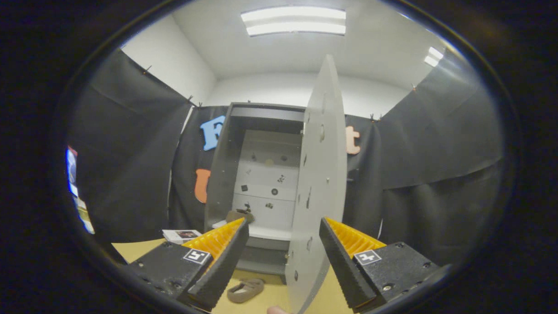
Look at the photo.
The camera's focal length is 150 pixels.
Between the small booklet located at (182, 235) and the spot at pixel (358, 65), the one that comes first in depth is the small booklet located at (182, 235).
